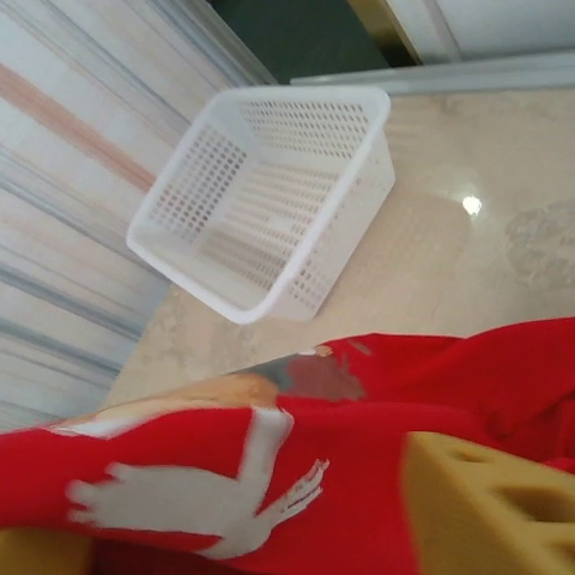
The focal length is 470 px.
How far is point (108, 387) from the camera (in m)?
0.81
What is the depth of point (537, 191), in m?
0.41
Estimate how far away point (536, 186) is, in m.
0.41
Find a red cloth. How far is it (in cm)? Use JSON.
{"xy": [537, 389], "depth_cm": 31.4}
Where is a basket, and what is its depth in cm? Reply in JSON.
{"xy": [264, 203], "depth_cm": 66.4}
